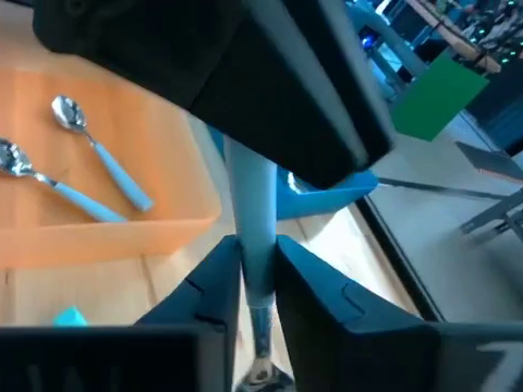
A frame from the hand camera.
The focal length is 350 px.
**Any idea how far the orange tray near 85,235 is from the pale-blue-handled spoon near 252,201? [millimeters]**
195 mm

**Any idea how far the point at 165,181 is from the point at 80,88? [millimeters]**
154 mm

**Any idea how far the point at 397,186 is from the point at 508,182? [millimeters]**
2327 mm

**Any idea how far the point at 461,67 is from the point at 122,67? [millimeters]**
3489 mm

